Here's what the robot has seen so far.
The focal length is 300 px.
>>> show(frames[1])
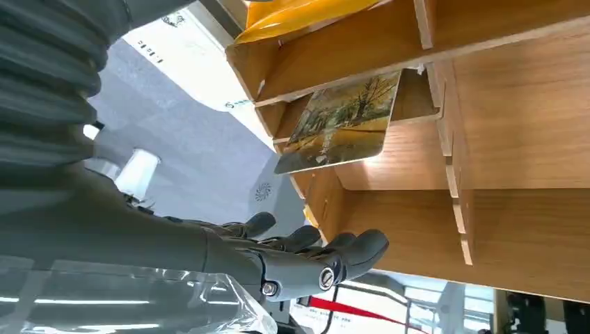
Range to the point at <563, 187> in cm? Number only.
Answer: 17.5
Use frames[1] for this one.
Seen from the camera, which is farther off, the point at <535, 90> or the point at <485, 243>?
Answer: point at <485, 243>
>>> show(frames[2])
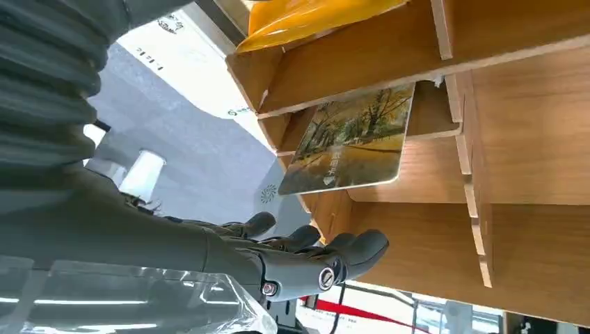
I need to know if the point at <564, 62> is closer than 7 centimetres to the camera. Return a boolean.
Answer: false
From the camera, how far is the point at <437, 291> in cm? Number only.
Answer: 18.1
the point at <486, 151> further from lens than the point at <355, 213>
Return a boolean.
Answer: false
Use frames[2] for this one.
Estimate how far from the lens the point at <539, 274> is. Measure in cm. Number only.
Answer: 15.7
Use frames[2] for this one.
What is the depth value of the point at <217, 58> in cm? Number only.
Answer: 20.7
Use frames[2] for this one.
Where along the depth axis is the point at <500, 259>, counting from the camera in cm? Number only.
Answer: 17.1
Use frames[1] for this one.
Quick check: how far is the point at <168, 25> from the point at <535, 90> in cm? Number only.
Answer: 22.5
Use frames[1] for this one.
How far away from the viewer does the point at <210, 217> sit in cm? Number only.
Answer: 344.1
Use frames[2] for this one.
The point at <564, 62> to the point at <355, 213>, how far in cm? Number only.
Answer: 16.0
